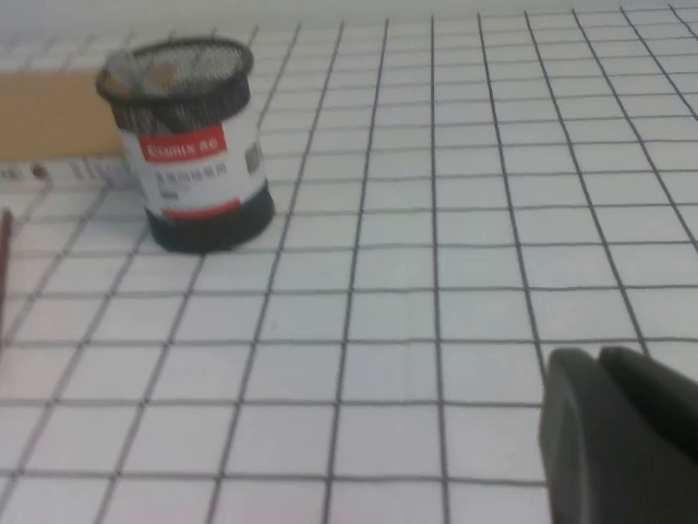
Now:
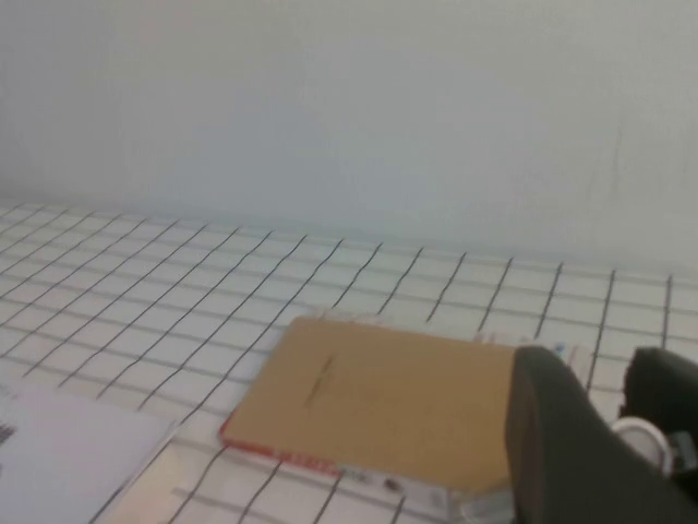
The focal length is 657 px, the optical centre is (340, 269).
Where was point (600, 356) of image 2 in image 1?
hidden
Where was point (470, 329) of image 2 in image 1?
hidden
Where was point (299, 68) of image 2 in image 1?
out of view
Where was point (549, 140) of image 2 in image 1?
out of view
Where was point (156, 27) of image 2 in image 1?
out of view
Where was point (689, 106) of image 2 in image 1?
out of view
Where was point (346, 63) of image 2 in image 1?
out of view
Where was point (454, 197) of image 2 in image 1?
out of view
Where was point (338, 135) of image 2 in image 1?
out of view
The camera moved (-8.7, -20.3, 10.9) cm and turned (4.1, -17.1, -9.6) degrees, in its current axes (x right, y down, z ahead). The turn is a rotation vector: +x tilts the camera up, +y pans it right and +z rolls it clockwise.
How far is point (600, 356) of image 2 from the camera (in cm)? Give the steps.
In image 1: hidden, so can't triangulate
Depth ≈ 53.5 cm
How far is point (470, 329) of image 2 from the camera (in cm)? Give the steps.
In image 1: hidden, so can't triangulate
Depth ≈ 59.0 cm
